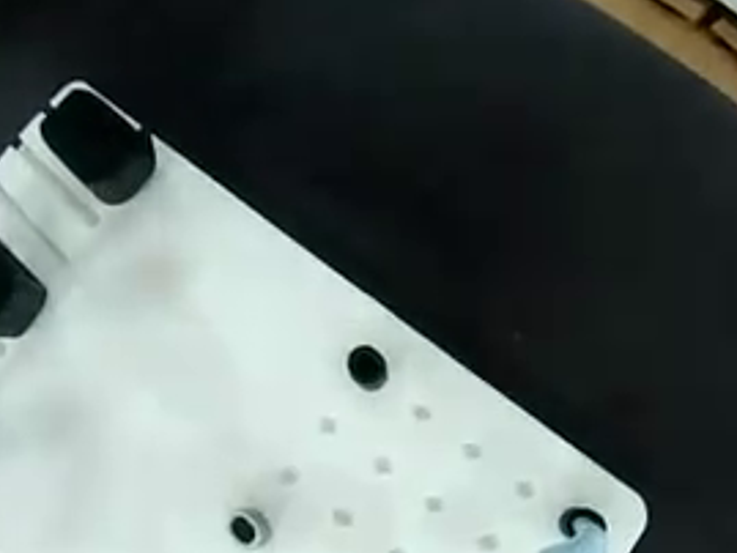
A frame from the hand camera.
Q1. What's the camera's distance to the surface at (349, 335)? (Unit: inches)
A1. 7.2

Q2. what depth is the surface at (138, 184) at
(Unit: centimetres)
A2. 19.8

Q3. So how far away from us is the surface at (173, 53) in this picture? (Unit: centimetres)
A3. 24.7

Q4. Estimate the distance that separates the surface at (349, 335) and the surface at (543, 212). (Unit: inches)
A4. 3.2

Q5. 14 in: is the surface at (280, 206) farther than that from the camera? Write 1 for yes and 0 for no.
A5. 0

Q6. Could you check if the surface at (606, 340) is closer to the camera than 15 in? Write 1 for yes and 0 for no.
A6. 1

